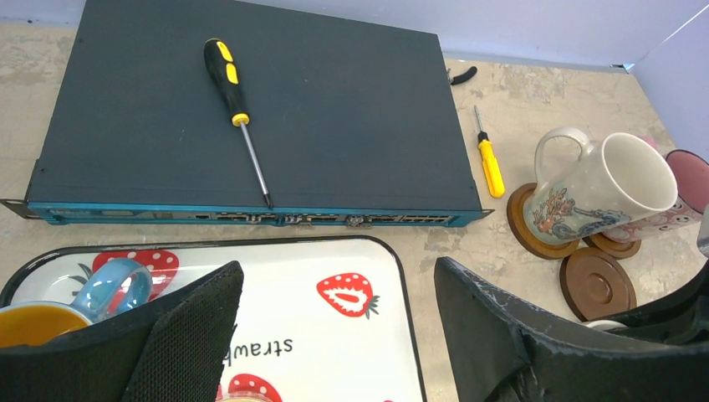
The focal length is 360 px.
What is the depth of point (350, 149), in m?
0.41
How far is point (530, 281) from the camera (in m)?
0.45
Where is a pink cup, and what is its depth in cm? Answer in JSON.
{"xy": [687, 165], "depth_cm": 43.2}
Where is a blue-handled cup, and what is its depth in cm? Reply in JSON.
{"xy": [35, 322], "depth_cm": 22.2}
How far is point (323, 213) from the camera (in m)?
0.37
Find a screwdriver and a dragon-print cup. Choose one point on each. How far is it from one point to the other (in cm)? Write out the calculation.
Screwdriver: at (220, 64), depth: about 37.5 cm
Dragon-print cup: at (614, 188), depth: about 35.0 cm
Offset across the image: about 41.8 cm
Depth offset = 37.5 - 35.0 = 2.5 cm
Total distance = sqrt(offset across the image^2 + depth offset^2) = sqrt(41.8^2 + 2.5^2) = 41.9 cm
